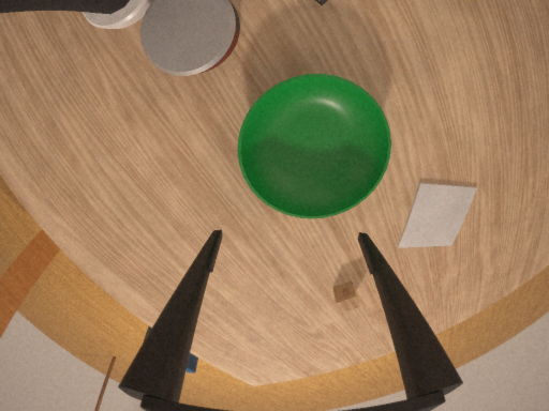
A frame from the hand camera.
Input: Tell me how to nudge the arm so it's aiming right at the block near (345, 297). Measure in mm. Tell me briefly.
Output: Move 91 mm to the right and 191 mm down.
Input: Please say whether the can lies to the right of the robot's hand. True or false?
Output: False.
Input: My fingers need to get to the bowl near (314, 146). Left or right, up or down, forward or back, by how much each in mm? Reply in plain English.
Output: Approximately 27 mm to the right, 24 mm up and 113 mm forward.
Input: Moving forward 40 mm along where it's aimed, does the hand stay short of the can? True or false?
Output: True.
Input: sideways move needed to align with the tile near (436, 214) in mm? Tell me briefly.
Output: Best guess: 204 mm to the right.
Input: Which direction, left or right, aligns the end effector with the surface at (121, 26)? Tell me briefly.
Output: The surface at (121, 26)? left.
